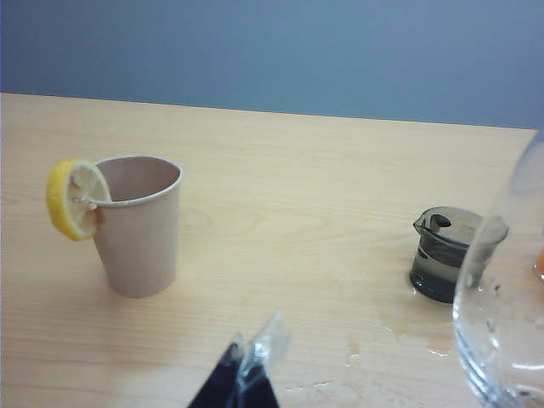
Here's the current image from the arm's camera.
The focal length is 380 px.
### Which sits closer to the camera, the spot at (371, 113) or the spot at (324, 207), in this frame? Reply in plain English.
The spot at (324, 207) is nearer.

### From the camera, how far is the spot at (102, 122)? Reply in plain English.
63.6 cm from the camera.

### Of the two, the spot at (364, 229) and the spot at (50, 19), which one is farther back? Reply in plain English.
I think the spot at (50, 19).

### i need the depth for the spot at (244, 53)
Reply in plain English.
Roughly 67.9 cm.

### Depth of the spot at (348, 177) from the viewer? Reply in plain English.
About 51.6 cm.

